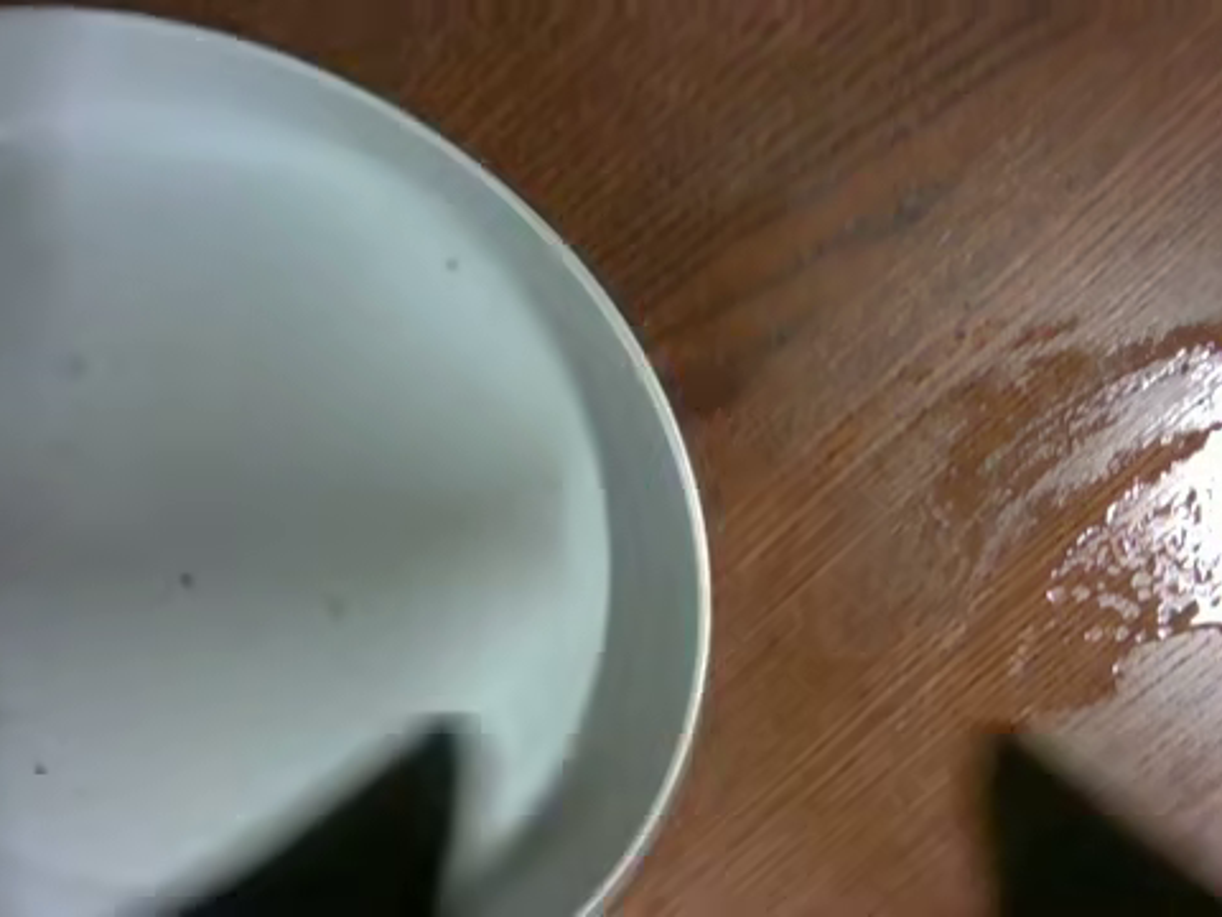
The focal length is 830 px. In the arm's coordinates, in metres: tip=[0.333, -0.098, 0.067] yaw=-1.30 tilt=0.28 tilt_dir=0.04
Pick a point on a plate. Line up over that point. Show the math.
Plate: at (304, 492)
Spot straight below the gripper: (698, 604)
Error right in the image: about -0.074 m
Error up in the image: about 0.018 m
Image right, in the arm's axes = (cos(yaw), sin(yaw)) = (cos(-1.30), sin(-1.30)) = (0.267, -0.964)
Image up, in the arm's axes = (-sin(yaw), cos(yaw)) = (0.964, 0.267)
Move = error right * image right + error up * image up = -0.074 * (0.267, -0.964) + 0.018 * (0.964, 0.267) = (-0.002, 0.076) m
Target = tip + move = (0.333, -0.098) + (-0.002, 0.076) = (0.331, -0.022) m
Length of the move = sqrt((-0.002)^2 + 0.076^2) = 0.076 m
Lined up before the move (within 0.02 m)? 0.076 >= 0.02, so no
